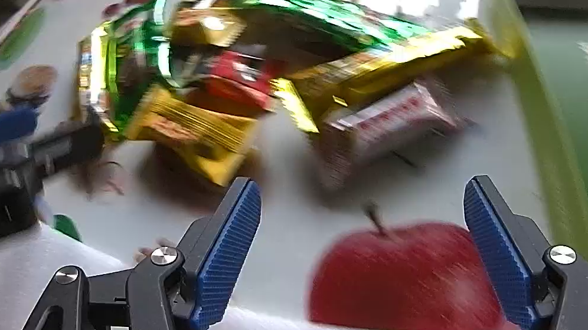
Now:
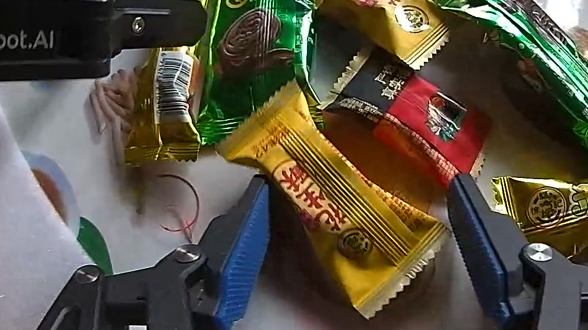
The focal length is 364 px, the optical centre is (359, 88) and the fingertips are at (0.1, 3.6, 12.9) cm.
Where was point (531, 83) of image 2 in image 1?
[303, 29]
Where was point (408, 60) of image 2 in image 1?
[220, 44]
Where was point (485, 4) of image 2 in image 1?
out of view
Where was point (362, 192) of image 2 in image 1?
[201, 116]
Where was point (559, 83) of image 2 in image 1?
[317, 20]
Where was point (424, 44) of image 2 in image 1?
[229, 32]
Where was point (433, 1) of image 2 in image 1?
[232, 7]
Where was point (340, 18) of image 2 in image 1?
[183, 40]
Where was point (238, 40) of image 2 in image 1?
[127, 72]
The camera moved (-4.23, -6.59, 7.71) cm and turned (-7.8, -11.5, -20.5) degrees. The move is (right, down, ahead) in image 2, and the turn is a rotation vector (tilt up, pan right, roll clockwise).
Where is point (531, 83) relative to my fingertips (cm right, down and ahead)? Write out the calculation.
In image 1: (303, 29)
Lens distortion: too large to triangulate
Depth ~ 14.0 cm
Right of the camera ~ 7.2 cm
Down from the camera ~ -0.2 cm
From the fingertips = (right, down, depth) - fingertips = (7.2, -0.2, 14.0) - (0.1, 3.6, 12.9) = (7.1, -3.8, 1.1) cm
Between the fingers? no
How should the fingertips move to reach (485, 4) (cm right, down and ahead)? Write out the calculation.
In image 1: out of view, so can't triangulate
Depth ~ 14.6 cm
Right of the camera ~ 5.4 cm
Down from the camera ~ -3.6 cm
From the fingertips = (right, down, depth) - fingertips = (5.4, -3.6, 14.6) - (0.1, 3.6, 12.9) = (5.3, -7.2, 1.7) cm
Between the fingers? no
